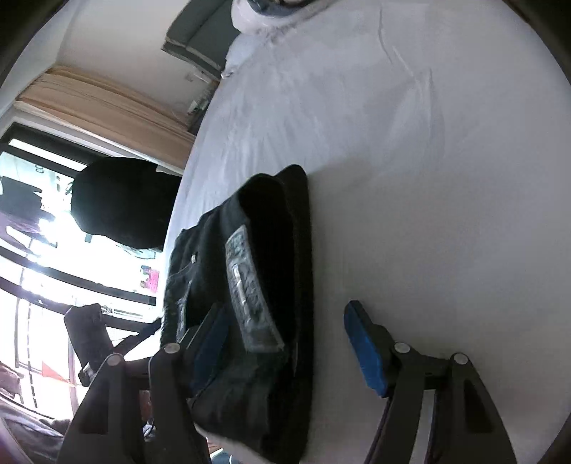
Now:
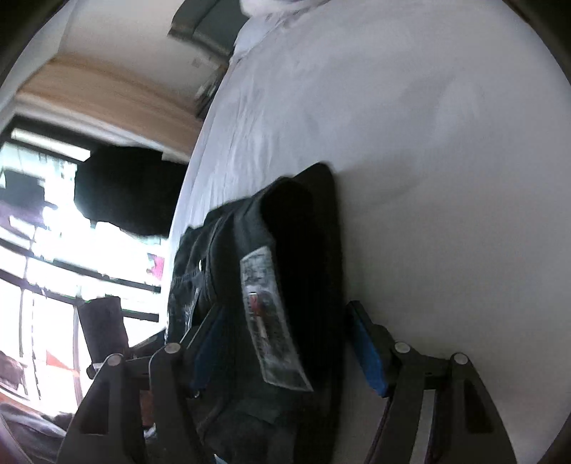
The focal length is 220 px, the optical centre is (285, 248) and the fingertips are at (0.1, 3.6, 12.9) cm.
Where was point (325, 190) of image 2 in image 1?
[298, 188]
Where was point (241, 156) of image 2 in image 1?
[231, 166]
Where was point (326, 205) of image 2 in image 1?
[298, 200]
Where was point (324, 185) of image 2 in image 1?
[298, 183]
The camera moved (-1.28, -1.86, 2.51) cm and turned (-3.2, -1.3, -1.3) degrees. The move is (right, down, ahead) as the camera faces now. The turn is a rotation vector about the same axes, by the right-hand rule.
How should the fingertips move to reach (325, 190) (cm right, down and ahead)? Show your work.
Same point in image 1: (298, 188)
Lens distortion: too large to triangulate
Estimated depth ≈ 15.3 cm
Right of the camera ≈ 2.9 cm
Down from the camera ≈ -4.2 cm
Offset = (right, down, depth) - fingertips = (2.9, -4.2, 15.3) - (0.1, 3.6, 12.9) = (2.8, -7.8, 2.4) cm
Is that point where the fingertips would close? no
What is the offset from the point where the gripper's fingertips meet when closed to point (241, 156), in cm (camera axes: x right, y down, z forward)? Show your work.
Same point in image 1: (231, 166)
Lens distortion: small
Corrected for the turn = (231, 166) rotated by (3.2, 1.3, 1.3) degrees = (237, 151)
Shift in y = 151 - 156 = -5 px, too small to triangulate
Estimated depth ≈ 31.5 cm
Right of the camera ≈ -6.7 cm
Down from the camera ≈ -14.2 cm
Offset = (right, down, depth) - fingertips = (-6.7, -14.2, 31.5) - (0.1, 3.6, 12.9) = (-6.8, -17.8, 18.6) cm
Is that point where the fingertips would close? no
